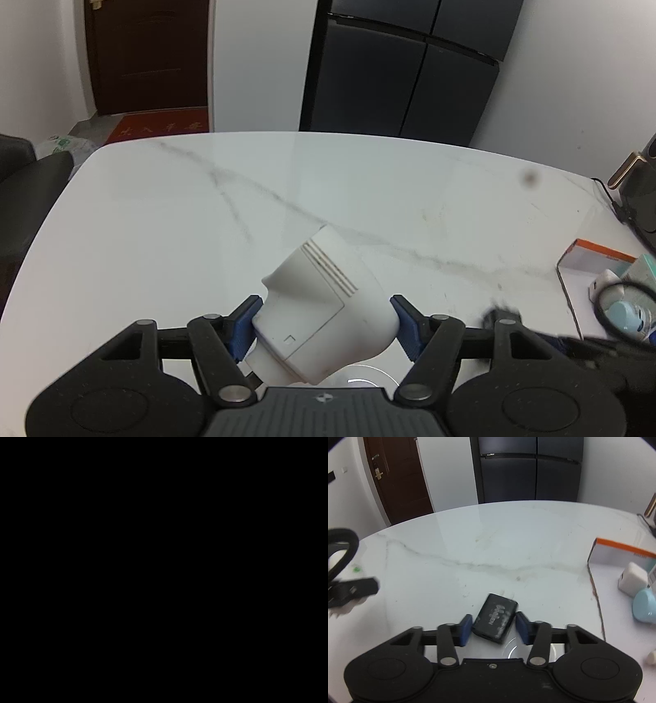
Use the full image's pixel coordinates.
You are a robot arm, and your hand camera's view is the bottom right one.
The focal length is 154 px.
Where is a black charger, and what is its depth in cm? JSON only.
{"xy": [495, 618], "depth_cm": 14.0}
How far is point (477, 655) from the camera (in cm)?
14.4
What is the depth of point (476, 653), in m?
0.14
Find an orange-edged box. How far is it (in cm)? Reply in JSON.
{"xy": [615, 554], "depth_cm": 18.7}
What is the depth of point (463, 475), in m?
0.86
